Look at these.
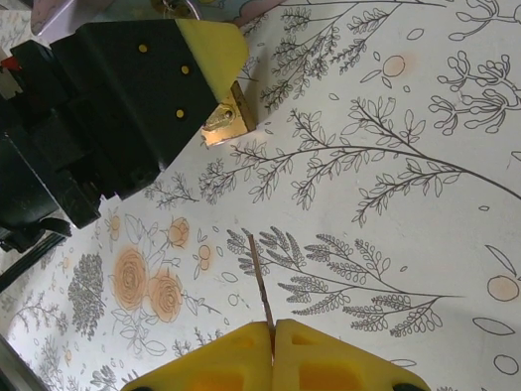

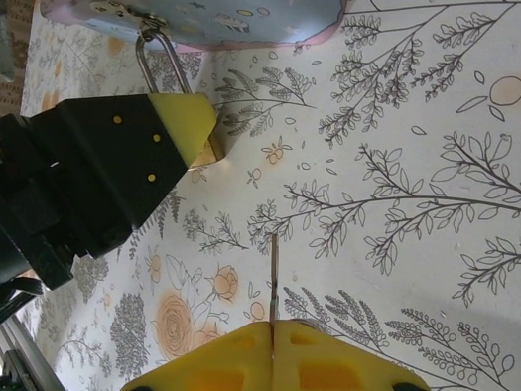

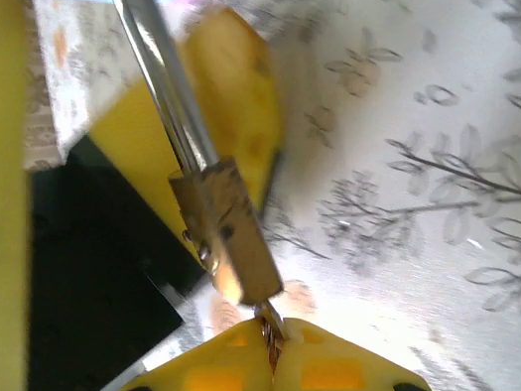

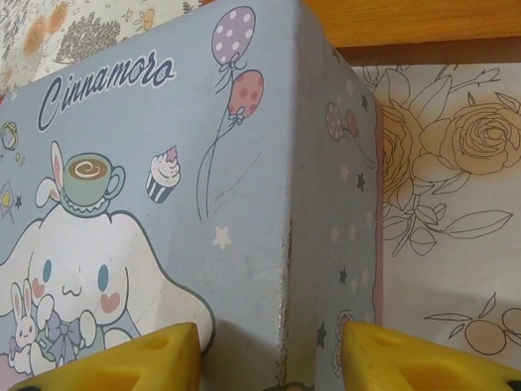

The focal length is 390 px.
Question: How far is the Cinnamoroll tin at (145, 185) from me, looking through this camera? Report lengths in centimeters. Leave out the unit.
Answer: 11

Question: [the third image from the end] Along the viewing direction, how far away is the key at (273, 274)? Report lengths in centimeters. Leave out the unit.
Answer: 17

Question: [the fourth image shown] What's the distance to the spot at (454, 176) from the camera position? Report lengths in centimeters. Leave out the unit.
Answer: 14

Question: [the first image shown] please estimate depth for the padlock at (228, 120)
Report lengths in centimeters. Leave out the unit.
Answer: 20

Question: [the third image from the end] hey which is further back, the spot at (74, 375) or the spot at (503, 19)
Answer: spot at (74, 375)

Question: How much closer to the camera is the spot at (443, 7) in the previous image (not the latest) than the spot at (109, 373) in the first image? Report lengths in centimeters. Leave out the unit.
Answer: 19

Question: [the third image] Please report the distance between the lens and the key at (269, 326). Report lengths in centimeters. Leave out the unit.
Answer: 8

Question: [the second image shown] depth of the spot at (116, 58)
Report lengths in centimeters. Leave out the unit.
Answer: 33

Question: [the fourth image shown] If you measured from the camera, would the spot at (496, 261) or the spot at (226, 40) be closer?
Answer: spot at (226, 40)

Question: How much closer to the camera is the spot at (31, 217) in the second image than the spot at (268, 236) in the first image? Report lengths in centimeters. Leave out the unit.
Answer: 4

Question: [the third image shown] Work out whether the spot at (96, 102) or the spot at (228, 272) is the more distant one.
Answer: spot at (96, 102)

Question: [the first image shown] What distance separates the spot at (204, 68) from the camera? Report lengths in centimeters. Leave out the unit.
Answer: 15

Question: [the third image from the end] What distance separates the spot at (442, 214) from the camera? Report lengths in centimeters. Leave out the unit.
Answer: 12

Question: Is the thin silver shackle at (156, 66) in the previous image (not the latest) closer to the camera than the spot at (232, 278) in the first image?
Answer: yes

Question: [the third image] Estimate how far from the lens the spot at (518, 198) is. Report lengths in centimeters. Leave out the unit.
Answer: 6

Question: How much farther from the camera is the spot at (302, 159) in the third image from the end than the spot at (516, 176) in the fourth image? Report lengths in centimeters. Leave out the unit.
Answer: 4

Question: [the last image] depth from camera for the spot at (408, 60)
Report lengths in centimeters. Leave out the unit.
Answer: 15

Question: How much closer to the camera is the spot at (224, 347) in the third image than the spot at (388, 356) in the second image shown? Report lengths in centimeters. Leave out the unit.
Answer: 5

